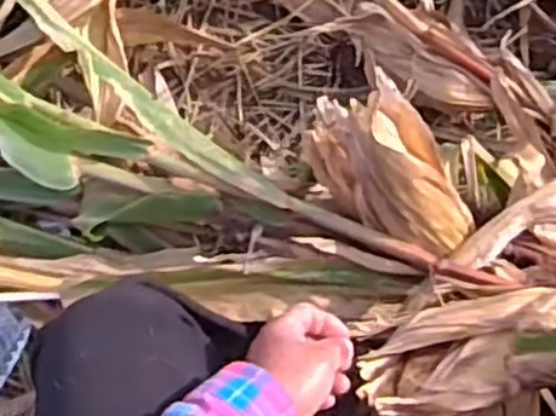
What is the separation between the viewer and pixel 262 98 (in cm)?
102.5

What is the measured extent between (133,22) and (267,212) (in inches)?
12.79

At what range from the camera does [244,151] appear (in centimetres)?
101.1

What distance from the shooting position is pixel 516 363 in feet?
2.035

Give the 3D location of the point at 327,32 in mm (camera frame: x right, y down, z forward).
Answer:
(62, -214, 999)

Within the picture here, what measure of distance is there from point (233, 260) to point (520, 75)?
388mm

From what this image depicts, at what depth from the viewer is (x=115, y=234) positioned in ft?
2.991

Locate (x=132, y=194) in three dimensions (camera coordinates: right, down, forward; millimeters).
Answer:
(-138, -14, 821)

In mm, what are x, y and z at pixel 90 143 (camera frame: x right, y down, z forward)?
(-175, -62, 807)

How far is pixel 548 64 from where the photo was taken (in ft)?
3.354

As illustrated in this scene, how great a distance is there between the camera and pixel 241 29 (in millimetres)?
1061

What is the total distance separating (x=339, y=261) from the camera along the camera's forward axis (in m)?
0.760

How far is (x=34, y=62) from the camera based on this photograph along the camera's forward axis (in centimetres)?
92.2

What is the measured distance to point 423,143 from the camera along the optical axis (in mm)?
710

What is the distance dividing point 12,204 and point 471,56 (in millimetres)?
523
